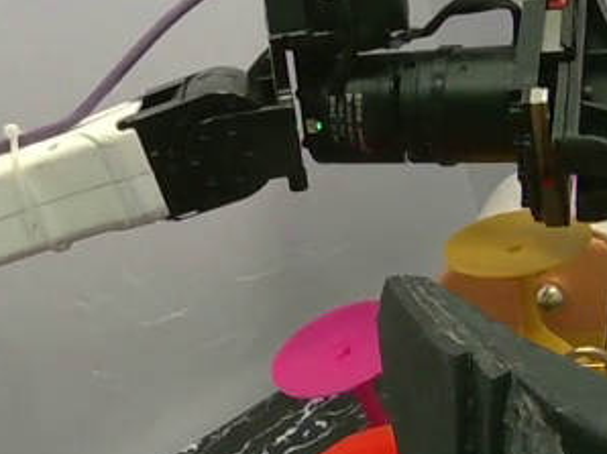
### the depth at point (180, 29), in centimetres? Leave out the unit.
85.8

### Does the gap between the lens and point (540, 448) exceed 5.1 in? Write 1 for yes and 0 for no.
0

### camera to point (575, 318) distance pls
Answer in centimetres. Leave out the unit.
61.9

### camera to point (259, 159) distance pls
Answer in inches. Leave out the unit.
15.3

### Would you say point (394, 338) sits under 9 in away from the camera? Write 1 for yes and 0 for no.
1

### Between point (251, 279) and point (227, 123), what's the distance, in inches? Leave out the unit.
23.6

